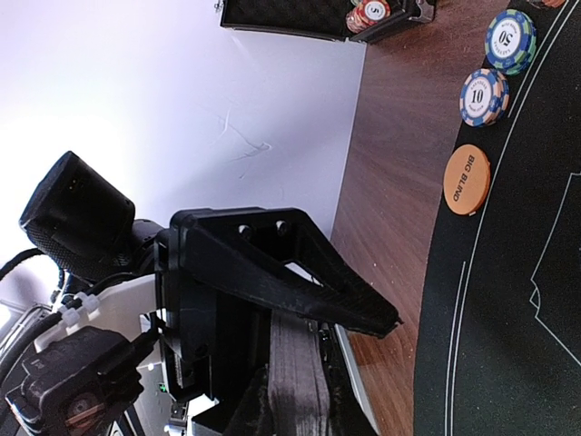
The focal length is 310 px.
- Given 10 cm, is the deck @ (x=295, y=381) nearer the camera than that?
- yes
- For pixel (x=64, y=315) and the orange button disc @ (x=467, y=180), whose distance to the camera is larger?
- the orange button disc @ (x=467, y=180)
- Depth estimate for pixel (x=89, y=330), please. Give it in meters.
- around 0.093 m
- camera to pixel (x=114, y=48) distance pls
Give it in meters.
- around 0.431 m
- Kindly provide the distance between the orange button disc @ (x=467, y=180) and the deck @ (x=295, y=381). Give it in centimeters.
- around 17.4 cm
